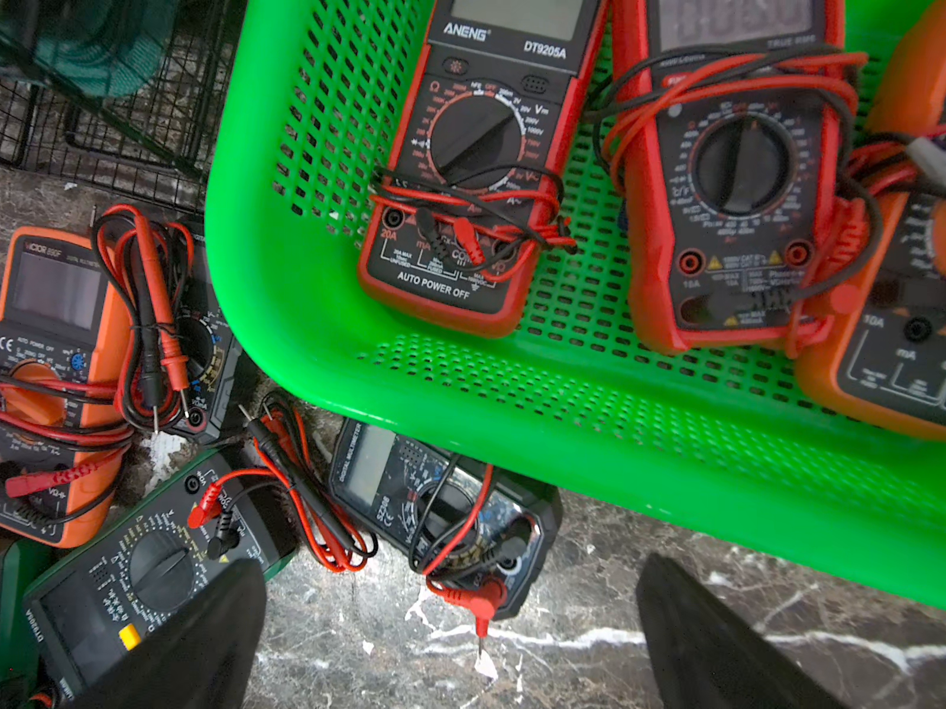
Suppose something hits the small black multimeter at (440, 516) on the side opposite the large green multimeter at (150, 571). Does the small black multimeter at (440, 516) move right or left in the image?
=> left
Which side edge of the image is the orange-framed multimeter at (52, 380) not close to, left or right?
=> right
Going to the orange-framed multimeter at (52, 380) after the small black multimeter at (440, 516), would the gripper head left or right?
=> left
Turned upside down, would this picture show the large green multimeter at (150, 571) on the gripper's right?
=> yes
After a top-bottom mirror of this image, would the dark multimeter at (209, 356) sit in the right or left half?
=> left
